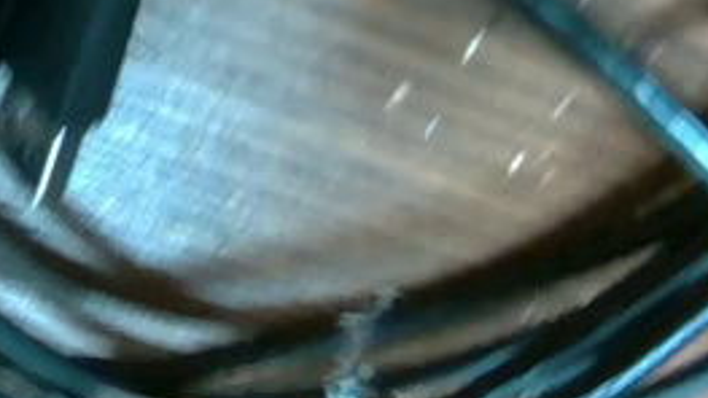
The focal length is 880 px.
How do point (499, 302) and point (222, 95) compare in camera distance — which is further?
point (499, 302)

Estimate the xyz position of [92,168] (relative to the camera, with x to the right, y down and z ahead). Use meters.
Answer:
(-0.036, -0.004, 0.116)

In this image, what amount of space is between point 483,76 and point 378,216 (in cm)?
2.5

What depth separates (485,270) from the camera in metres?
0.137

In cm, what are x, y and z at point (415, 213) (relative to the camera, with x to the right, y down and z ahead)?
(0.8, 0.2, 12.9)

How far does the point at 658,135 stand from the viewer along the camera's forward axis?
0.121 meters

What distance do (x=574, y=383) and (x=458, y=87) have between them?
53 millimetres

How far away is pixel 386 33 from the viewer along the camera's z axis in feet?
0.361

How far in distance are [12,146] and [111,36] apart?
2.9cm

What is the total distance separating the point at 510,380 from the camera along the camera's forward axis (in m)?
0.142

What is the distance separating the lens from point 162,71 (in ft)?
0.356

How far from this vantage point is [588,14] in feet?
0.369

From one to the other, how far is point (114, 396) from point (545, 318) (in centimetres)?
6.8

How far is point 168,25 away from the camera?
105 millimetres

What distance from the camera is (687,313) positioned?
5.29 inches

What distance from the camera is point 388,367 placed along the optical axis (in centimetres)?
14.6

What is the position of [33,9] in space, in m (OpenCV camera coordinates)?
(-0.035, -0.021, 0.091)

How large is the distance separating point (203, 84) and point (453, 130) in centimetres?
3.4

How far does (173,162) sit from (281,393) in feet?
0.160
